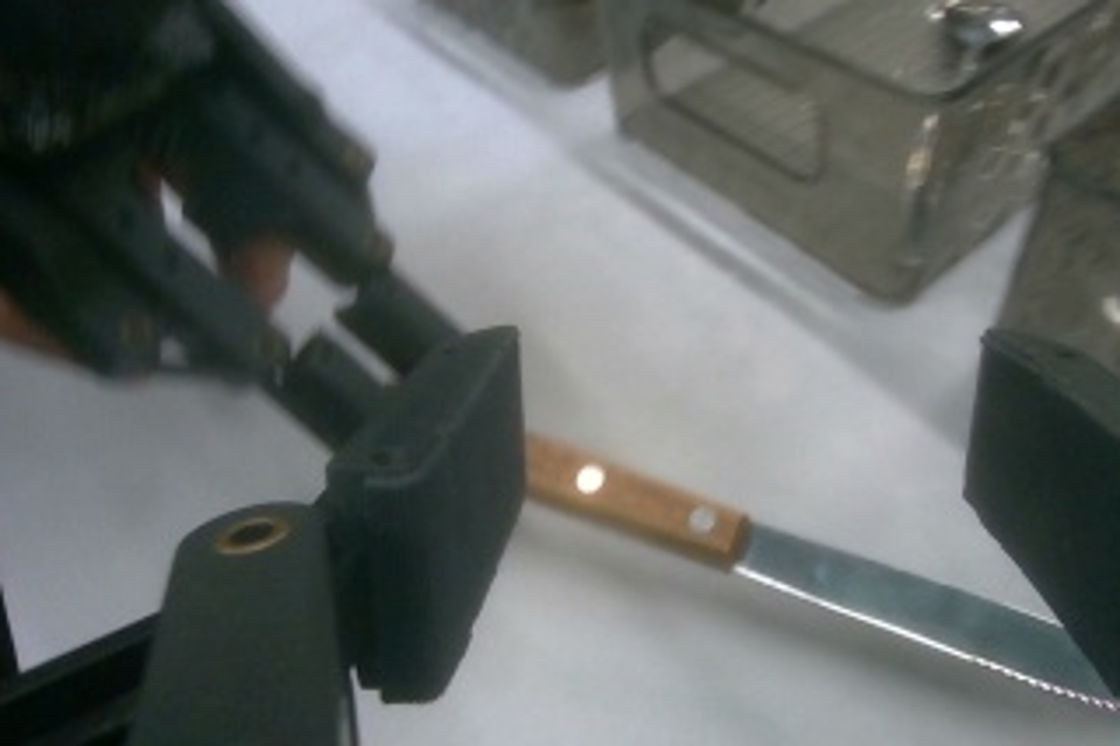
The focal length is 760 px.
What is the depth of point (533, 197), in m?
0.29
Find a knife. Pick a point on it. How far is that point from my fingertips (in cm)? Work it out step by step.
Where the fingertips would meet: at (737, 370), depth ≈ 11.2 cm
Knife: at (971, 628), depth ≈ 15.9 cm
Ahead = object depth - fingertip depth = 15.9 - 11.2 = 4.7 cm
Right of the fingertips ≈ 5.3 cm
Down from the fingertips ≈ 5.7 cm
Total distance = √(ahead² + right² + down²) = √(4.7² + 5.3² + 5.7²) = 9.1 cm
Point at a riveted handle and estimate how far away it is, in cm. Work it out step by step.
Position in the image: (579, 481)
Edge pixels: (622, 527), (642, 475)
Size in pixels = √((642 - 622)² + (527 - 475)²) = 56 px
Physical size ≈ 1.3 cm
Depth = focal length × physical size / size in pixels = 760 × 1.3 / 56 = 17.6 cm
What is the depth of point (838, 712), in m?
0.17
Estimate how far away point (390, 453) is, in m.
0.07
